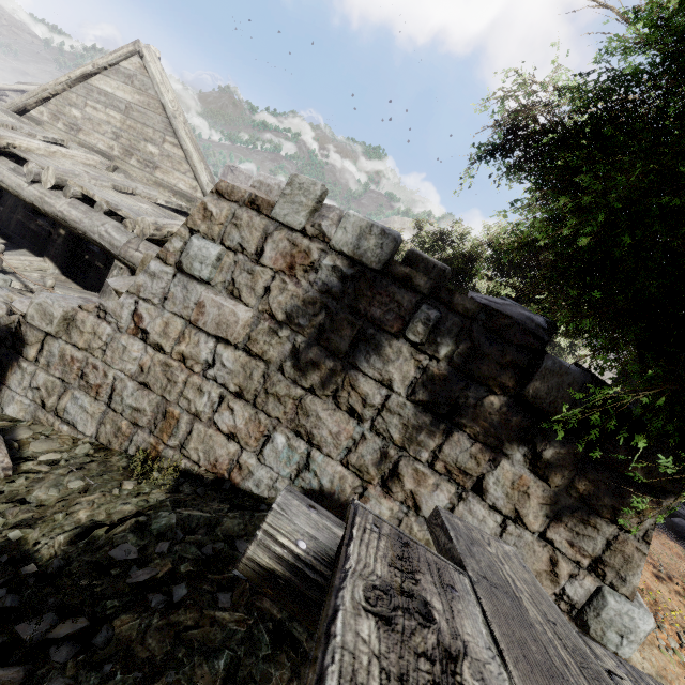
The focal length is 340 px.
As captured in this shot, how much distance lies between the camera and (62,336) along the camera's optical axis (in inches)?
147

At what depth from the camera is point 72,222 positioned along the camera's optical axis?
20.7ft

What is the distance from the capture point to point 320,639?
2.12 ft

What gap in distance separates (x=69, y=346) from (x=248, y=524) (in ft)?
9.11

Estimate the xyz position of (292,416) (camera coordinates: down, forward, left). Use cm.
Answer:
(69, 319, 46)

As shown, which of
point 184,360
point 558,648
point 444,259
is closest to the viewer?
point 558,648

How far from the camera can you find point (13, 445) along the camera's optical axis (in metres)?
3.30

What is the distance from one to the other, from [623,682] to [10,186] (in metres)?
10.2

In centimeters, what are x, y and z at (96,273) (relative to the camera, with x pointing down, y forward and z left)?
(-182, 902, 647)

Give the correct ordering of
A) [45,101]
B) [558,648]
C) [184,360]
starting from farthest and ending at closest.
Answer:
[45,101]
[184,360]
[558,648]

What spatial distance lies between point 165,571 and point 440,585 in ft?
6.95

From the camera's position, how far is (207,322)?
10.8 feet

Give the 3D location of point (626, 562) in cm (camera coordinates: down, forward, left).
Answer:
(166, 259, -215)

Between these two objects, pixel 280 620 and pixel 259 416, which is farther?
pixel 259 416

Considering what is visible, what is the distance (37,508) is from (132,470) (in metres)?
0.75

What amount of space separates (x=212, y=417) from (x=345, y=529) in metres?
2.64

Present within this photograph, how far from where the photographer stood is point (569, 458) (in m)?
2.65

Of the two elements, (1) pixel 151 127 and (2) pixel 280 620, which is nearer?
(2) pixel 280 620

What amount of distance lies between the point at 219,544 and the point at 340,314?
2.01m

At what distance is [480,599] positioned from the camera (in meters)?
1.11

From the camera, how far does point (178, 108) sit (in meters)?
8.50

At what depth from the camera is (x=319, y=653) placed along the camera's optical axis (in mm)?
604
